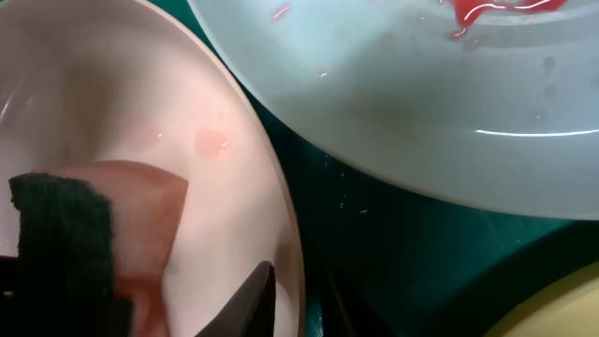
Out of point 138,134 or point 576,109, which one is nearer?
point 576,109

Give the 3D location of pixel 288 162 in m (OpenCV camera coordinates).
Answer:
(-0.003, -0.002, 0.102)

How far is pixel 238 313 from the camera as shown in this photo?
2.46 inches

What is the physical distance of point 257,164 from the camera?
9.8 cm

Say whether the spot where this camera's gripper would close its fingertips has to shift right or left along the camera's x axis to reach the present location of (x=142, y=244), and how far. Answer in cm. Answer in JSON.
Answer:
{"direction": "left", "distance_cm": 5.2}

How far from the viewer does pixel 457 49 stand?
0.259 feet

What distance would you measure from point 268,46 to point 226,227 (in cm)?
6.1

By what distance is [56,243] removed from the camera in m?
0.091

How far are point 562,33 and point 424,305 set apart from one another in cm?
8.1

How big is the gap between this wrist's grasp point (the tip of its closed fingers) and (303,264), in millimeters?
9

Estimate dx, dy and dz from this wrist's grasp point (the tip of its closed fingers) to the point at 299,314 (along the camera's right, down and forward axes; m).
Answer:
(0.001, 0.012, 0.002)

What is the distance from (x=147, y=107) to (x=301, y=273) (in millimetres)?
83

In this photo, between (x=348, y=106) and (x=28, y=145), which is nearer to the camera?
(x=348, y=106)

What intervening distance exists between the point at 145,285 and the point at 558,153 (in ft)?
0.428

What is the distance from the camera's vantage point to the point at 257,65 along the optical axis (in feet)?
0.278

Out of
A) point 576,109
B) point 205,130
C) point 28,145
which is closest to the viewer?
point 576,109

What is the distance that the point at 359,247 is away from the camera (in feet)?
0.319

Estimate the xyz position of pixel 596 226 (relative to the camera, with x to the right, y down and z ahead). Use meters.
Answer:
(0.077, 0.015, 0.078)

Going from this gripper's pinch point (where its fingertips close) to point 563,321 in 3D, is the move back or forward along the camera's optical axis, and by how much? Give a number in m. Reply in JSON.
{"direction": "back", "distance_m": 0.021}

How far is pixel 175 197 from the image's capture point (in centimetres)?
10.7

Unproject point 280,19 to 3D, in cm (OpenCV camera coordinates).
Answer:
(-0.5, -4.4, 9.1)

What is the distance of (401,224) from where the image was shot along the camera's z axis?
0.305 feet

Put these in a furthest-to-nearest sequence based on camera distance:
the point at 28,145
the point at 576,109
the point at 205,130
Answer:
the point at 28,145 > the point at 205,130 > the point at 576,109

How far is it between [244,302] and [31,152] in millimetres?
134

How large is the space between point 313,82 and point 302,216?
4.4 centimetres

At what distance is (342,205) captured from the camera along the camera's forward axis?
9.8 cm

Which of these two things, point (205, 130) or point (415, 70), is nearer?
point (415, 70)
